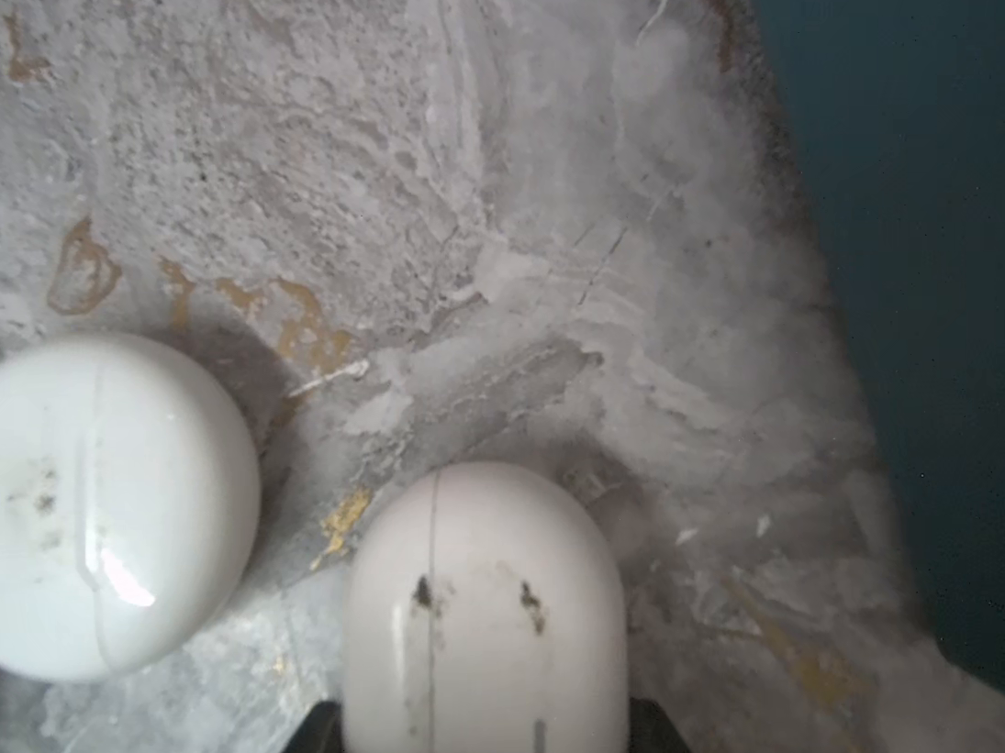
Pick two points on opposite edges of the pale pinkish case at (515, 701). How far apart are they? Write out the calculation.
Actual size ≈ 3.7 cm
Endpoints: (342, 701), (629, 701)
Size in the image = 629 − 342 = 287 px
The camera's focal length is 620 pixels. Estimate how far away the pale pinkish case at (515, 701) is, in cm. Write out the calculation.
Depth = focal length × actual size / size in the image = 620 × 3.7 / 287 = 8.0 cm
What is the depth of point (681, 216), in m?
0.11
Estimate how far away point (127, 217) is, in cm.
11.5
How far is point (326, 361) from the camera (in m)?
0.11
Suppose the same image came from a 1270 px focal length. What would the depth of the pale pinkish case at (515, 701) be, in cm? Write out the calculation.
Depth = focal length × actual size / size in the image = 1270 × 3.7 / 287 = 16.4 cm
